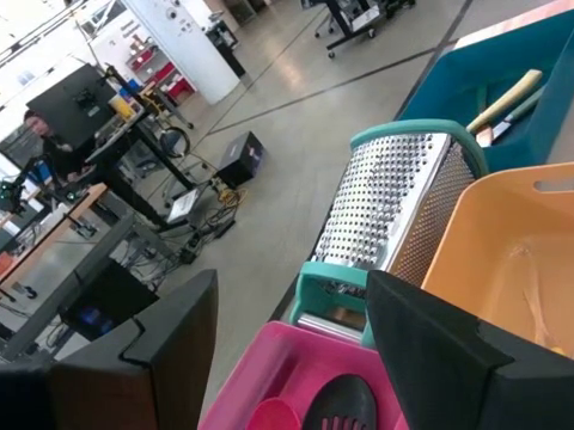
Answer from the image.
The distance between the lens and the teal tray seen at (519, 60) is 57.4 cm.
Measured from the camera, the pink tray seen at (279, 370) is 41.5 cm away.
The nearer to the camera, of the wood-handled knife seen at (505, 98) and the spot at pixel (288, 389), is the spot at pixel (288, 389).
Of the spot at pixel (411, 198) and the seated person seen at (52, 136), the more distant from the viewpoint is the seated person seen at (52, 136).
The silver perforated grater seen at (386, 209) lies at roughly 39.3 cm from the camera.
